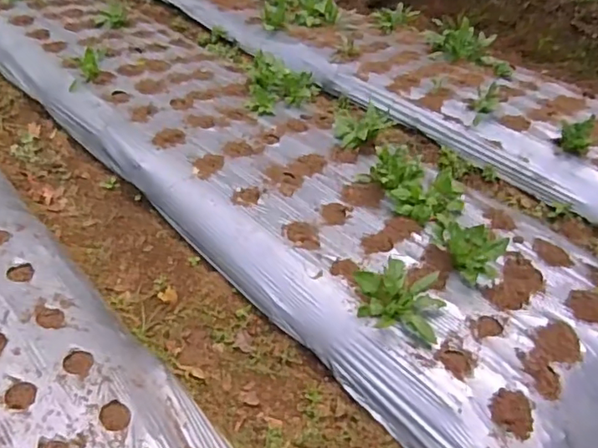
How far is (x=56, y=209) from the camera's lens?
2.180 meters

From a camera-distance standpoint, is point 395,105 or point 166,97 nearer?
point 166,97

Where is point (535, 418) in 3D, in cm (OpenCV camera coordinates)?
(63.8, 52.4, 148.0)

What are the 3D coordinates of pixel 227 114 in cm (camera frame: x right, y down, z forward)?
(-32.7, -49.6, 249.1)

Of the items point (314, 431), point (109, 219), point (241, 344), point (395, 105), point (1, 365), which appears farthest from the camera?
point (395, 105)

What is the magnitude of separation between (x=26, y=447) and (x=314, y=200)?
1.207m

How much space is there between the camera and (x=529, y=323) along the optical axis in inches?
66.16

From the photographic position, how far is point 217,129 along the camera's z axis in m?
2.399

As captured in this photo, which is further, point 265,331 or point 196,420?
point 265,331

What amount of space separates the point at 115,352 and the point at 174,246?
637mm

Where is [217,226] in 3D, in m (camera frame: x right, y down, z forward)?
(-0.299, 0.011, 2.000)

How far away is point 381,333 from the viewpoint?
5.399ft

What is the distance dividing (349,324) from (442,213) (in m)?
0.610

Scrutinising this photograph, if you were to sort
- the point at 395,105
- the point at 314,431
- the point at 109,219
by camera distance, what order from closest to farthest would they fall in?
the point at 314,431
the point at 109,219
the point at 395,105

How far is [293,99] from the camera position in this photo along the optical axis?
2.645m

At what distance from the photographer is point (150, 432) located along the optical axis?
1314mm

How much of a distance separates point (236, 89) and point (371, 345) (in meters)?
1.572

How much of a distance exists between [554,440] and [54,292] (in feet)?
4.758

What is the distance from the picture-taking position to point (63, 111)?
8.555ft

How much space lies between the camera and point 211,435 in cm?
136.5

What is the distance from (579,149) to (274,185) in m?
1.396

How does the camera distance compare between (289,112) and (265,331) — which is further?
(289,112)

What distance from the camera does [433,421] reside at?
58.94 inches
